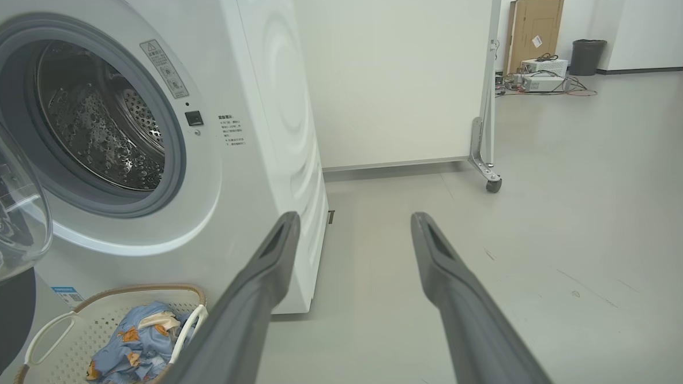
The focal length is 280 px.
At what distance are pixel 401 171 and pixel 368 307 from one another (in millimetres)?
678

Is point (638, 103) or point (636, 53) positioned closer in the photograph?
point (638, 103)

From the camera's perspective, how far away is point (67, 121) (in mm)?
525

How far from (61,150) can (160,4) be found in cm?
38.0

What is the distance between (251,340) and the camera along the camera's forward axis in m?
0.063

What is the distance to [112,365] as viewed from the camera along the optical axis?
457 mm

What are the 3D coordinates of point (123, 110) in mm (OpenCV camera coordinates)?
(-499, -187, 643)

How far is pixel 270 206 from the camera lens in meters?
0.458

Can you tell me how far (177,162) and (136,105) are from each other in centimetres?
35.5

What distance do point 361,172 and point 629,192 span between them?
2.999ft

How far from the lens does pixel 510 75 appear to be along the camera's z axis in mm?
2325

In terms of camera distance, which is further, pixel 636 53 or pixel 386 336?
pixel 636 53

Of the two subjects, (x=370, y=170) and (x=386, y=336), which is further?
(x=370, y=170)

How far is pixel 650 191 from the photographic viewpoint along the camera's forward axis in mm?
872

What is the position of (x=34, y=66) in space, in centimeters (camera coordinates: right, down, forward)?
(-49.1, -20.2, 43.3)

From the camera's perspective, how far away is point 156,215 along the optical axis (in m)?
0.504

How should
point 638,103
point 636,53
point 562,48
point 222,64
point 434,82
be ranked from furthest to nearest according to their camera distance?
point 562,48, point 636,53, point 638,103, point 434,82, point 222,64

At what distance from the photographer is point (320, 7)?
2.731 ft

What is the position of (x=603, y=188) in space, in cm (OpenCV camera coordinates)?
(87.1, -1.3, 91.5)

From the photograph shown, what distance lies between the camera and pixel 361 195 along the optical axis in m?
1.051

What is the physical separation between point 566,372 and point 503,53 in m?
2.833

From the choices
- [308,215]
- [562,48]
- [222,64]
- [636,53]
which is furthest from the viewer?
[562,48]

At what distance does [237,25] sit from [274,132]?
162 mm
